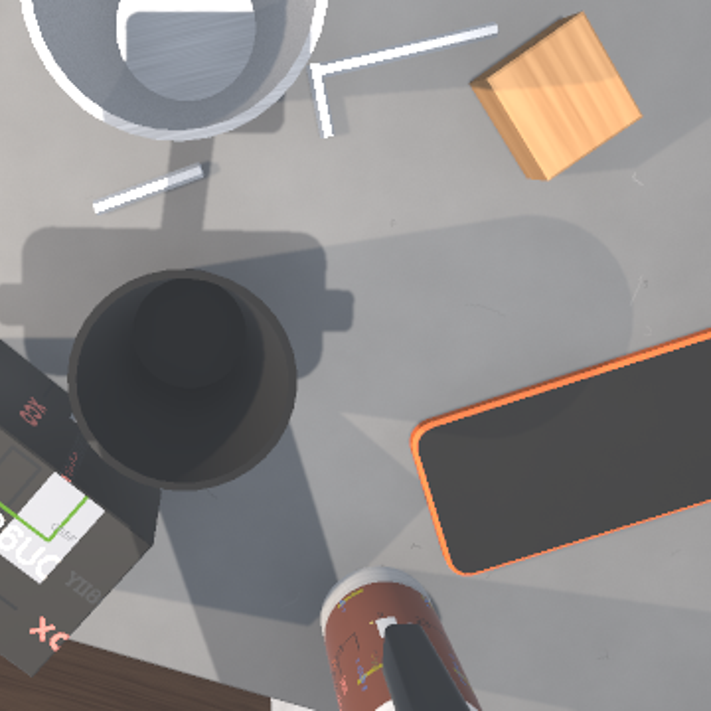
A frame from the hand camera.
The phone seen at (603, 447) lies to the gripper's right.
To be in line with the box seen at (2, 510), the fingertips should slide 6.4 cm to the left.
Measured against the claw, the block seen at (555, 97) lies right.
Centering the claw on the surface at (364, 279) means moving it 7.6 cm to the right and 2.1 cm up.
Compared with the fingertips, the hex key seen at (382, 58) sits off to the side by 7.9 cm to the right.
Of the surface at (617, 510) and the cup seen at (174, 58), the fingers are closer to the cup seen at (174, 58).
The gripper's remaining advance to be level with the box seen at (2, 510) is 17.6 cm.
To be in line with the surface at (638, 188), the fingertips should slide 19.0 cm to the right.
